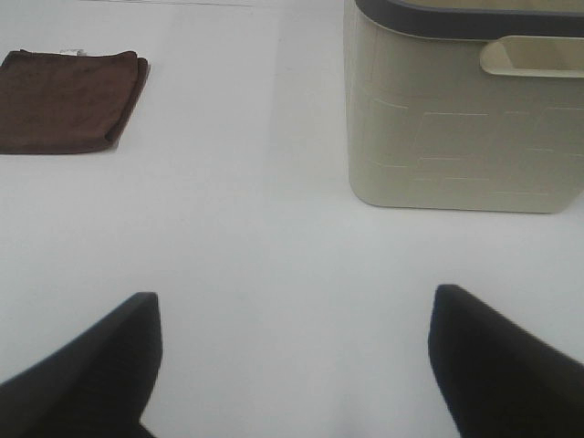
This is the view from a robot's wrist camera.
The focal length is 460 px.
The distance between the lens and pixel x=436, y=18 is 270 millimetres.
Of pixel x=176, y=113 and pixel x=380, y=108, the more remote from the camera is pixel x=176, y=113.
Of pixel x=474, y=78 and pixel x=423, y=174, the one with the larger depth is pixel x=423, y=174.
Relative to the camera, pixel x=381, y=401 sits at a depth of 330 millimetres.
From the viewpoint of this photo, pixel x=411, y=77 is 308 millimetres away.
